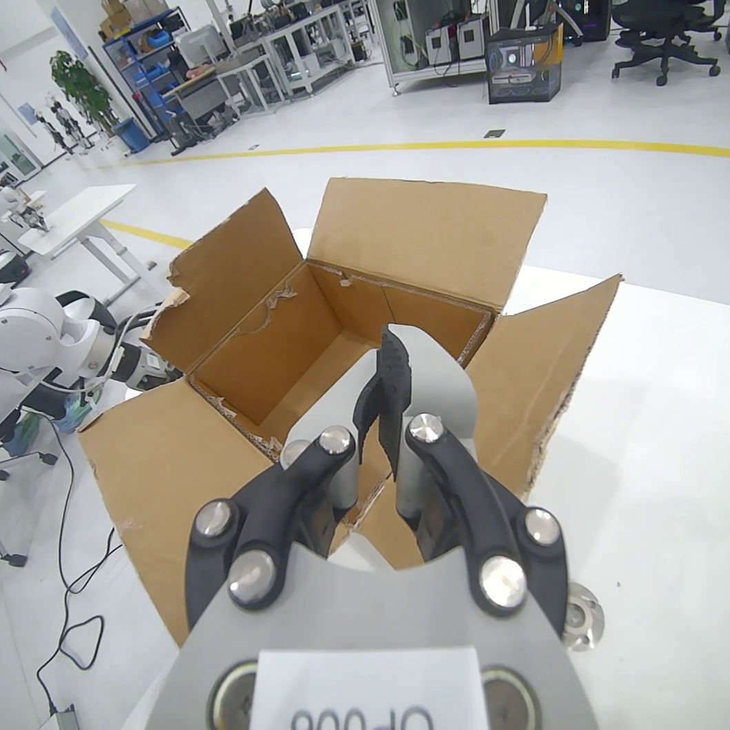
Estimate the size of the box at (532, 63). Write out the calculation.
Physical span ≈ 50.2 cm
Opposite edges: (487, 66), (561, 62)
Span in the image = √((561 − 487)² + (66 − 62)²) = 74 px
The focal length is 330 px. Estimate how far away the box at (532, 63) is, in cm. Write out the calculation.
Depth = focal length × physical span / span in the image = 330 × 50.2 / 74 = 223.9 cm
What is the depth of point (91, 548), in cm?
117.5
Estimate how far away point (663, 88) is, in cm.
192.2
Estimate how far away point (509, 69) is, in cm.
220.5
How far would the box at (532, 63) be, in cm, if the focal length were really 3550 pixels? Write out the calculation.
Depth = focal length × physical span / span in the image = 3550 × 50.2 / 74 = 2408.2 cm
